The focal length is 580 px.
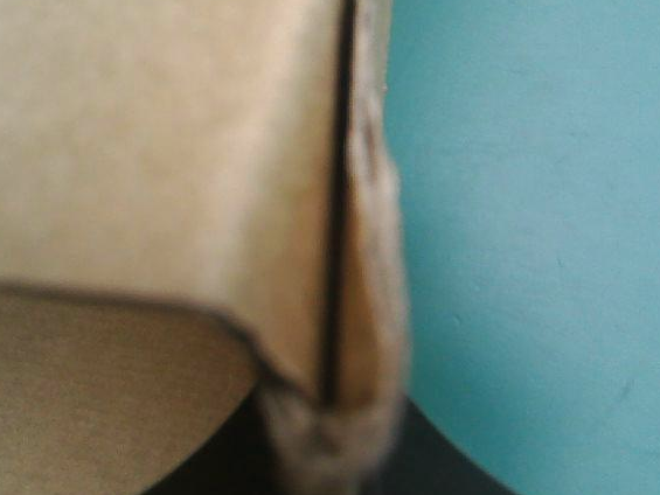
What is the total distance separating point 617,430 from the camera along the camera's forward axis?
22.9cm

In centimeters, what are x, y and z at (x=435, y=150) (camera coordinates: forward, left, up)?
(25.6, -4.7, 4.3)

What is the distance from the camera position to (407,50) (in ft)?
0.87

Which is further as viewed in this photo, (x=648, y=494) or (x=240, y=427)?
(x=648, y=494)

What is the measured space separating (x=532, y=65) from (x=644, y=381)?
0.14 meters

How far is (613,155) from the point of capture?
23.9 cm

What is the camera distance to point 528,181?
0.806 feet

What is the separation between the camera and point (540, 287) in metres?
0.24

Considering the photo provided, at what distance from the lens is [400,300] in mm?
251

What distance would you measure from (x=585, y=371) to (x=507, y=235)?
0.201 ft

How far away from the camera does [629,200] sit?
0.774 ft

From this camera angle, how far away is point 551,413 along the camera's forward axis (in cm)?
23.4

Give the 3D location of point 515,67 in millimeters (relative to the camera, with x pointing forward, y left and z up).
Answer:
(252, -81, 79)

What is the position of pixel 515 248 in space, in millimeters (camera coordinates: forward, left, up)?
(244, -78, 0)

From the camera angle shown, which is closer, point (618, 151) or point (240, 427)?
point (240, 427)

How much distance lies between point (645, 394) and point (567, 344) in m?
0.03

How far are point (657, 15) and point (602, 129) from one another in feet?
0.17

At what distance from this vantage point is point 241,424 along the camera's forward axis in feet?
0.28

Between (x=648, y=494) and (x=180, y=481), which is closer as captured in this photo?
(x=180, y=481)

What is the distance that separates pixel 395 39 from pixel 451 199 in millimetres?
80
